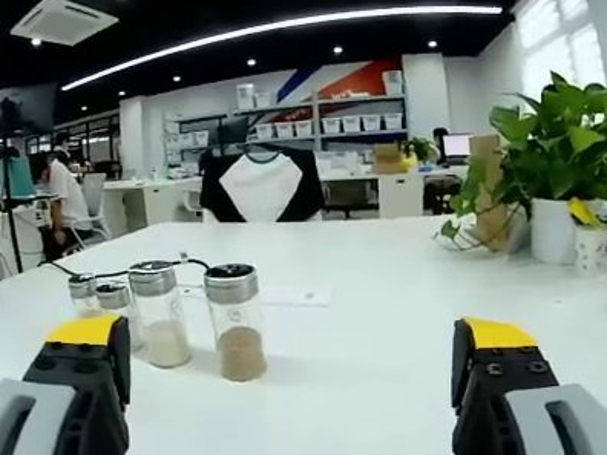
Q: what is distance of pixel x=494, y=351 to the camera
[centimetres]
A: 8.4 cm
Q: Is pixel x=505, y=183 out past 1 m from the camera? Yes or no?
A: no
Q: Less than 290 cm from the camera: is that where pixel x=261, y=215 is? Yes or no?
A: yes
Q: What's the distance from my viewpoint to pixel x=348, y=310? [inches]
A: 18.7 in
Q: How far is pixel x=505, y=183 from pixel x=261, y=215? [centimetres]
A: 87.8 cm
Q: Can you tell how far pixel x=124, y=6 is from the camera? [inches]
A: 95.3 in
